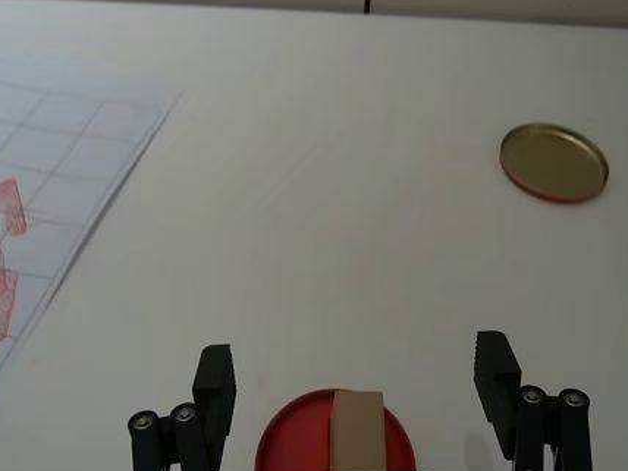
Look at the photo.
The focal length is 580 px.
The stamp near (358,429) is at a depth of 0.237 m.
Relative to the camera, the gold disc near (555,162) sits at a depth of 0.351 m.
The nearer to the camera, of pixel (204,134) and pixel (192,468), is pixel (192,468).
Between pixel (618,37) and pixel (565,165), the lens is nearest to pixel (565,165).
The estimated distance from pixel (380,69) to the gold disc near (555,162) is 0.136 m.
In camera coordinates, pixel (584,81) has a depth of 0.403 m.
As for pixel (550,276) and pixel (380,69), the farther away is pixel (380,69).
